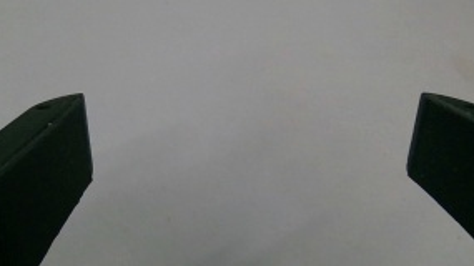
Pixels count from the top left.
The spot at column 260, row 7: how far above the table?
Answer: approximately 0.0cm
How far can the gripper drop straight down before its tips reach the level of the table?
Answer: approximately 4.8cm
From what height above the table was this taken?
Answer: approximately 14.0cm
